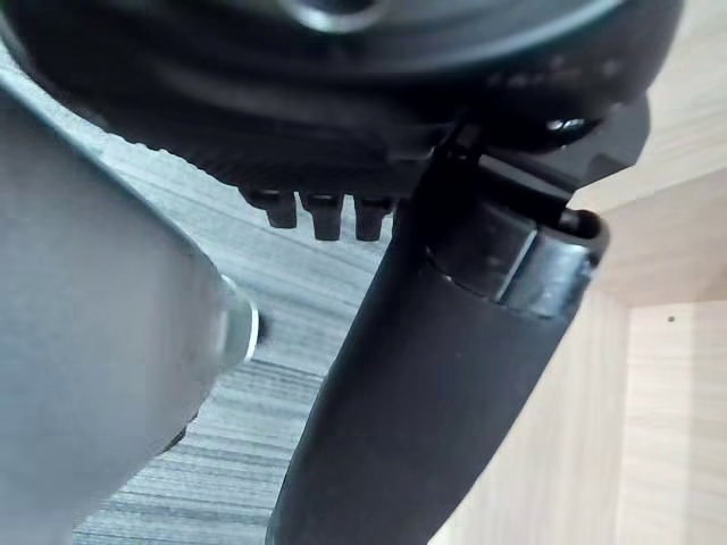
i need the depth for point [50, 379]
(in meters) -> 0.053 metres
i need the depth for point [264, 450]
(in meters) -> 0.466 metres
i need the depth for point [481, 349]
(in meters) -> 0.047 metres
i need the depth for point [273, 409]
(in meters) -> 0.477 metres
